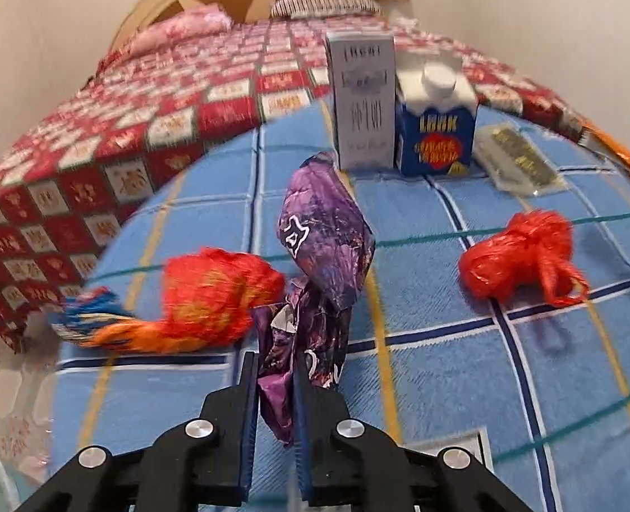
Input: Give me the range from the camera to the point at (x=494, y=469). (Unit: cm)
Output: That's 12.5 centimetres.
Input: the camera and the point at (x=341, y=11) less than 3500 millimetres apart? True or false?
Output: True.
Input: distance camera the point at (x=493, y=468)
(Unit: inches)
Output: Close to 5.0 inches.
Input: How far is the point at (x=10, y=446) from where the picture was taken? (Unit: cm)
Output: About 61.6 centimetres from the camera.
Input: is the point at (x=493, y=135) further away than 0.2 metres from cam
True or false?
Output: True.
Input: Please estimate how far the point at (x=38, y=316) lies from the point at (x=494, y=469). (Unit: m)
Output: Close to 1.417 metres.
